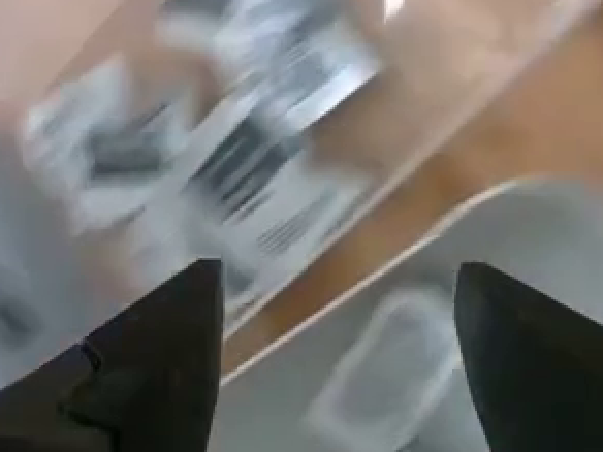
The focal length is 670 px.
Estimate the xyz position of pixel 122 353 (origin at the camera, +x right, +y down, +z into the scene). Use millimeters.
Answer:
(-19, 14, 73)

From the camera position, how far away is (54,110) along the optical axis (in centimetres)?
27.3

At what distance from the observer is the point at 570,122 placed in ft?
0.706

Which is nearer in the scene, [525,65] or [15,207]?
[525,65]

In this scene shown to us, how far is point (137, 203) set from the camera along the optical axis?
0.861 feet

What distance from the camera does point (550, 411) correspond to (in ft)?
0.260

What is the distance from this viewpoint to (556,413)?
0.078 metres

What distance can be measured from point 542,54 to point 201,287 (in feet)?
0.549

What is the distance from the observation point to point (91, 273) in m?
0.257

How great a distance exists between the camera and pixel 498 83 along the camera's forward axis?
0.222 m

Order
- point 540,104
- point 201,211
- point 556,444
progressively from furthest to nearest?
point 201,211 > point 540,104 > point 556,444

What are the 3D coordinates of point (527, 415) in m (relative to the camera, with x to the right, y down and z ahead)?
(0.028, 0.023, 0.084)

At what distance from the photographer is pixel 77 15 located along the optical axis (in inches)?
10.89

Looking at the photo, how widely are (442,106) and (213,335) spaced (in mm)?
158

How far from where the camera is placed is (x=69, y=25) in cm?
27.9

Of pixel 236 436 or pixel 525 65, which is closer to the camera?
pixel 525 65

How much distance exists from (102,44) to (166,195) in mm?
71

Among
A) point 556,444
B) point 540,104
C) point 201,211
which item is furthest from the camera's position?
point 201,211

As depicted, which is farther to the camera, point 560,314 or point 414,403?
point 414,403

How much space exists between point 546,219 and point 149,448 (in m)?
0.179

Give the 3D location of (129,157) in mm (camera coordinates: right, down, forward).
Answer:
(-67, -27, 257)

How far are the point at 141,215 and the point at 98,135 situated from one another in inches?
1.43

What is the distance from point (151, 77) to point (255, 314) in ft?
0.329
